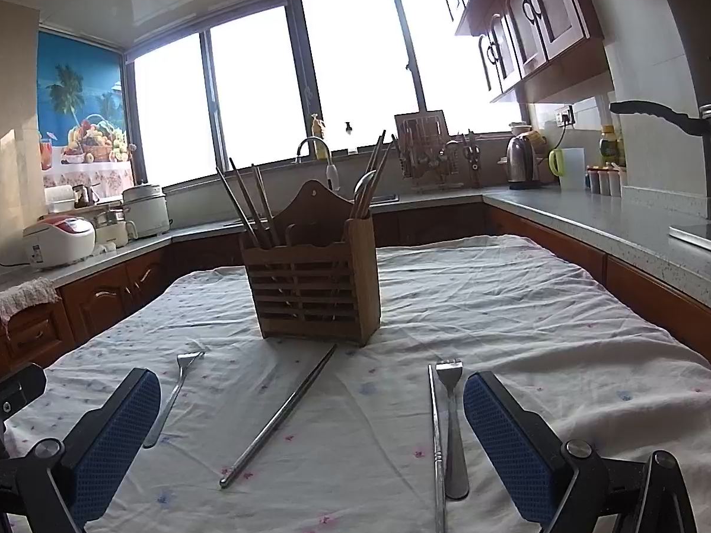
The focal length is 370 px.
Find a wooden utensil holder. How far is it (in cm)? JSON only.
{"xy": [309, 290], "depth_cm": 41.5}
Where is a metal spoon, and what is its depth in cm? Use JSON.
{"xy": [184, 360], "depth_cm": 39.7}
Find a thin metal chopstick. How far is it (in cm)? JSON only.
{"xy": [287, 408], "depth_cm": 29.5}
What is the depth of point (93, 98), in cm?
195.7
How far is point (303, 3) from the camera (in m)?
1.94
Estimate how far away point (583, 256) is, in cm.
54.5
